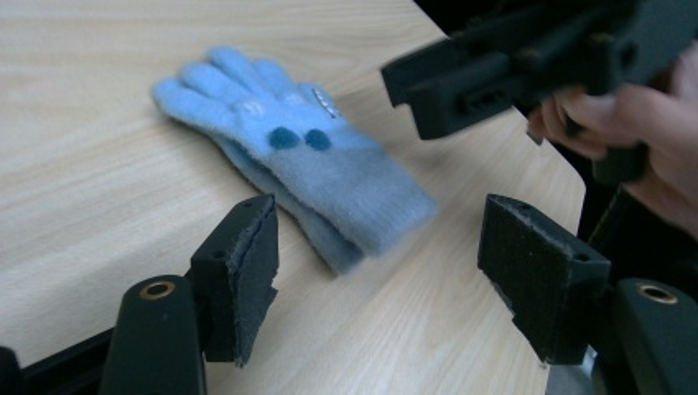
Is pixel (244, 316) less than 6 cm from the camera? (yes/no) No.
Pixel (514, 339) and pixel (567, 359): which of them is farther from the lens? I think pixel (514, 339).
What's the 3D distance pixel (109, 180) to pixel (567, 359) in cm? Somewhere around 15.2 cm.
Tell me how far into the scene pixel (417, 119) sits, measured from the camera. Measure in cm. It's about 14.7 cm away.
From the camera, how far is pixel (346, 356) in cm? Somewhere near 14.3 cm.
